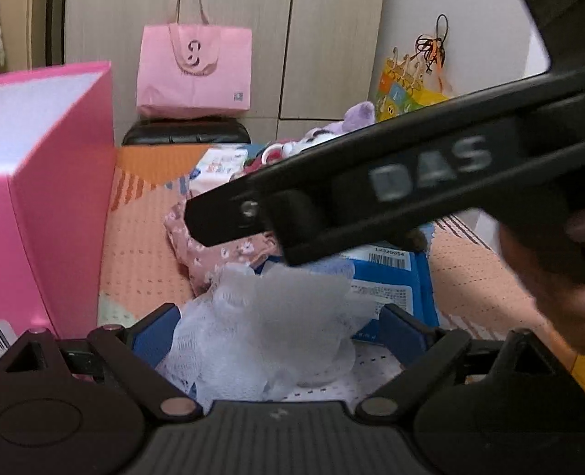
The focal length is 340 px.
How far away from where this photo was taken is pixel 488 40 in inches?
24.94

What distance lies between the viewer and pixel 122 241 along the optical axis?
0.227 metres

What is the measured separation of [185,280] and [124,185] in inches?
5.88

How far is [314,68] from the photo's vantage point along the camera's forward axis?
1.055 meters

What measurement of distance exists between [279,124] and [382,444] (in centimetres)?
116.5

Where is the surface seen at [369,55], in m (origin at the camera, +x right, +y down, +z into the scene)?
(0.287, -0.656, 1.092)

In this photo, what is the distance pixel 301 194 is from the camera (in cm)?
7.1

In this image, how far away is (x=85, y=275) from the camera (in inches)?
5.97

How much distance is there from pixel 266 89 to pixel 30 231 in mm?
1075

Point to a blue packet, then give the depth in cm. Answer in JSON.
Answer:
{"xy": [392, 283], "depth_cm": 20.0}

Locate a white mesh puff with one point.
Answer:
[273, 320]

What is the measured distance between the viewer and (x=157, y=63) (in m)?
0.780

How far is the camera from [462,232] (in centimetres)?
31.5

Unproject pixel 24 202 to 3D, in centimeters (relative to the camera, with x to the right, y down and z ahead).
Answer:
(-7.7, -1.0, 7.5)

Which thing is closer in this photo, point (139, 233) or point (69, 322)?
point (69, 322)

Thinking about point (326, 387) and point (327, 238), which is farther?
point (326, 387)

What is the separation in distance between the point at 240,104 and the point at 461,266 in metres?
0.778

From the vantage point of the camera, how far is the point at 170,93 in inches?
31.79

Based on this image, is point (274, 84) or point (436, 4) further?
point (274, 84)
